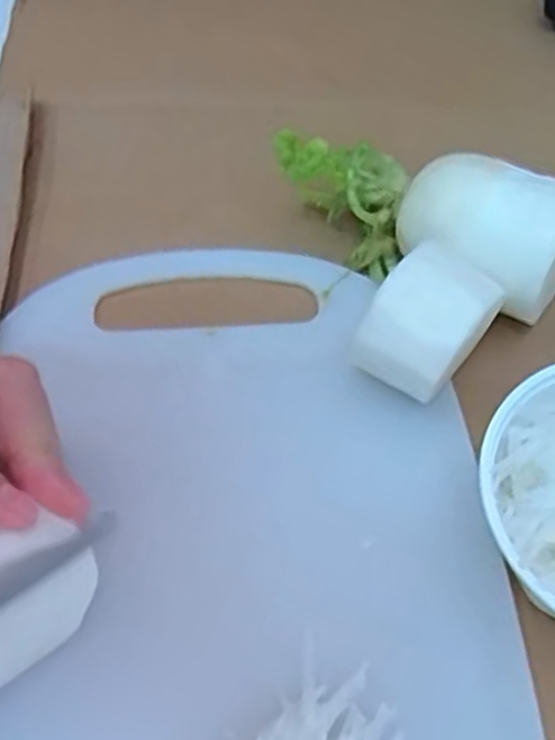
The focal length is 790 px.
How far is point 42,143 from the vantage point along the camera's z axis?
16.44 inches

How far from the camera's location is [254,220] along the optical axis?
399 mm

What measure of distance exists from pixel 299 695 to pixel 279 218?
0.762 ft

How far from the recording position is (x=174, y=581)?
0.284 metres

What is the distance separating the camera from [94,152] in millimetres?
418

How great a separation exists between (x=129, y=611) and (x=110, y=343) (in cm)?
12.4

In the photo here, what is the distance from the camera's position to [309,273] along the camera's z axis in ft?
1.240

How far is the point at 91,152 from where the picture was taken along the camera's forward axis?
41.8 cm

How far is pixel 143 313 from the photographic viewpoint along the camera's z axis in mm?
369

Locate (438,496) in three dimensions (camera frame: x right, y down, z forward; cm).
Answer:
(6.4, 5.2, 31.1)

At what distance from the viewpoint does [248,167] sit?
420mm

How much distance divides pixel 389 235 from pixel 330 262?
30mm

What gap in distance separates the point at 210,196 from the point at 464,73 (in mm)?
181

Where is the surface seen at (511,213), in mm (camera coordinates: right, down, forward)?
(97, -62, 335)

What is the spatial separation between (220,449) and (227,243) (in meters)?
0.113

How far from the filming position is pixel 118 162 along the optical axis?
0.417 m

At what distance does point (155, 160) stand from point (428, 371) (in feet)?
0.650

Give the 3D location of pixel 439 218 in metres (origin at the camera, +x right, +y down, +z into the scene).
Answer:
(0.069, -0.061, 0.344)
